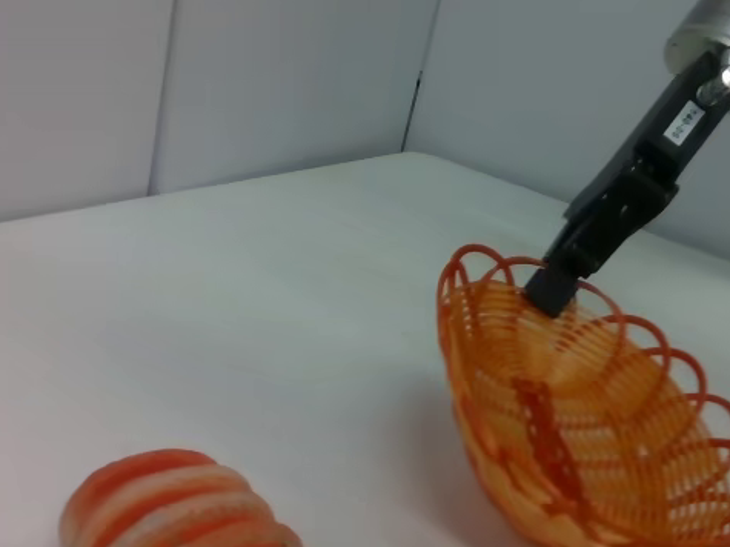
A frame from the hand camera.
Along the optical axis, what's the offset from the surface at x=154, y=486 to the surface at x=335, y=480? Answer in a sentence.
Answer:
Depth difference is 92 millimeters.
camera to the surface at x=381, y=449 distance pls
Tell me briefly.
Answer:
Approximately 392 millimeters.
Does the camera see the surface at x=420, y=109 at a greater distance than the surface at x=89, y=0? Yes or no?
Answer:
yes
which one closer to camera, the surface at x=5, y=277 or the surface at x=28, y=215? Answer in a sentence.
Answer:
The surface at x=5, y=277 is the nearer one.
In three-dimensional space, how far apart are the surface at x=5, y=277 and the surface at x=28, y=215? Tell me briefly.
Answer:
Around 88 millimeters, point to point.
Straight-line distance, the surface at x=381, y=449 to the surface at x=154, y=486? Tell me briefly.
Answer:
Around 139 millimeters, point to point.
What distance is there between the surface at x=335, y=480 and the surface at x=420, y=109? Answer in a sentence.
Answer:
The distance is about 589 millimeters.
